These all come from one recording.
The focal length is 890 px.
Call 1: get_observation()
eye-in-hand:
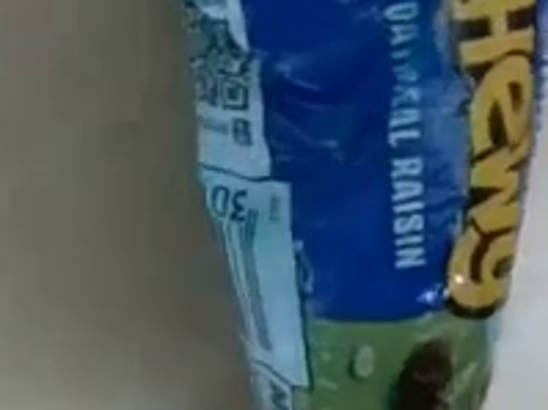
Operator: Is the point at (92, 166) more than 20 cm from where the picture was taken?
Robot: No
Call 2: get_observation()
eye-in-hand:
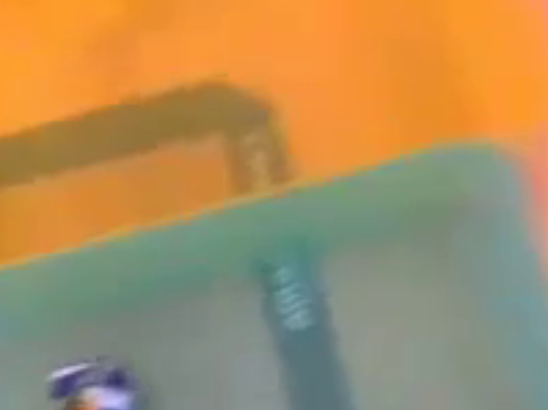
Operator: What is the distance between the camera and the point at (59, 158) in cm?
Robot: 40.9 cm
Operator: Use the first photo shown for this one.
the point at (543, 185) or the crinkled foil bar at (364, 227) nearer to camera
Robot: The crinkled foil bar at (364, 227)
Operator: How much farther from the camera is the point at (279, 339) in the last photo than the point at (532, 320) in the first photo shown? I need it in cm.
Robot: 25.3 cm
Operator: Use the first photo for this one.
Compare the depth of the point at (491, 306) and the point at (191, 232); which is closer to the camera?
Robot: The point at (491, 306)
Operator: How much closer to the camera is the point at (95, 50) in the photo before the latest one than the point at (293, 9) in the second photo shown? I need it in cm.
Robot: 33.6 cm
